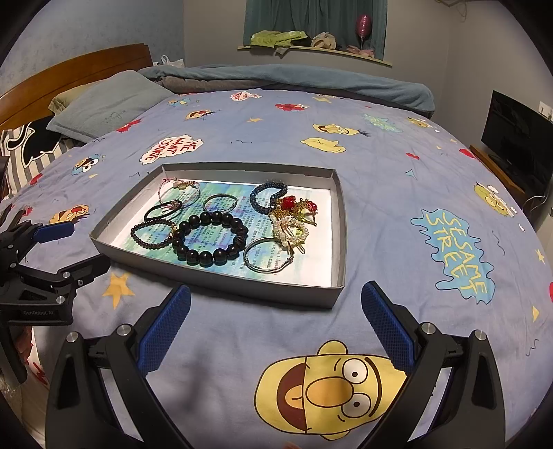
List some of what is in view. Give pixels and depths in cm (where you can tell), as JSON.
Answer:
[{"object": "large black bead bracelet", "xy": [206, 257]}, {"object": "grey pillow", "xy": [111, 104], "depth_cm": 66.0}, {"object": "shallow grey tray", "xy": [341, 238], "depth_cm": 19.6}, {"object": "blue bead bracelet", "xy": [258, 204]}, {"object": "thin dark bead bracelet", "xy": [152, 246]}, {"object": "pearl clip", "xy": [294, 230], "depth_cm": 24.3}]

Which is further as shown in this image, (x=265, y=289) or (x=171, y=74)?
(x=171, y=74)

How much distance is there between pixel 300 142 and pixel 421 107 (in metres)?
0.96

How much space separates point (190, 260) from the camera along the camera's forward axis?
0.672 ft

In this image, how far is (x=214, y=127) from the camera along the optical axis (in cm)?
54.8

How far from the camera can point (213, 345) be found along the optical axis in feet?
0.50

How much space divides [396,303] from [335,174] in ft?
0.59

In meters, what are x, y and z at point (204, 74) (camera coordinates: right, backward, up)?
(-0.410, -0.978, 0.906)

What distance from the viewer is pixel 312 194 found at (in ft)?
0.96

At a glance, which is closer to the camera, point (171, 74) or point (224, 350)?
point (224, 350)

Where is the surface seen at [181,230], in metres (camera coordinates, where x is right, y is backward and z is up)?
(-0.110, -0.239, -0.004)

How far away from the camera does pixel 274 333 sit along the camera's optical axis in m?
0.16

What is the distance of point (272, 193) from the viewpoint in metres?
0.30

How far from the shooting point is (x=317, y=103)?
761mm

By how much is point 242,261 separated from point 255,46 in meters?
2.39

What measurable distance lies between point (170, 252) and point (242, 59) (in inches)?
93.74

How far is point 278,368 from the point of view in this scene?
0.462ft

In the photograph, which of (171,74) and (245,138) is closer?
(245,138)
